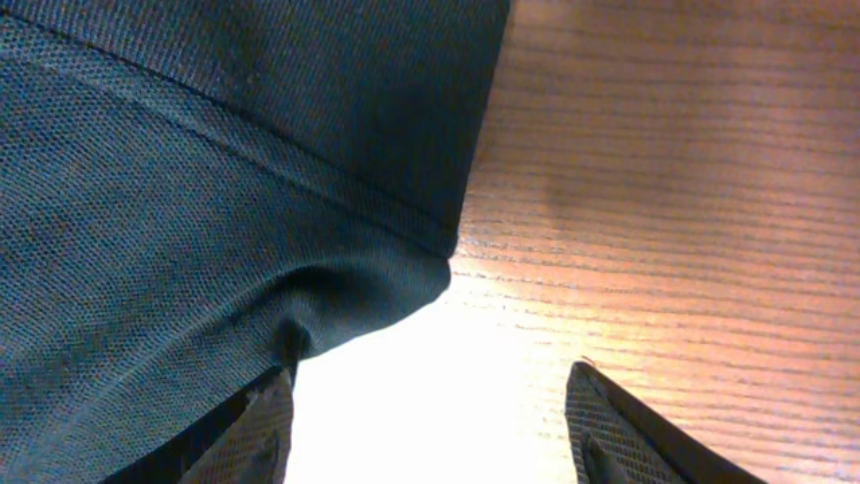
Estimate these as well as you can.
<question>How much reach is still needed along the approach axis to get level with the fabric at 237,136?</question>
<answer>1.9 cm.</answer>
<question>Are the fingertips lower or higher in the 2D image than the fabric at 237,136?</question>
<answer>Lower.</answer>
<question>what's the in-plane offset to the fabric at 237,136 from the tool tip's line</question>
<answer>3.9 cm to the left, then 5.3 cm up.</answer>
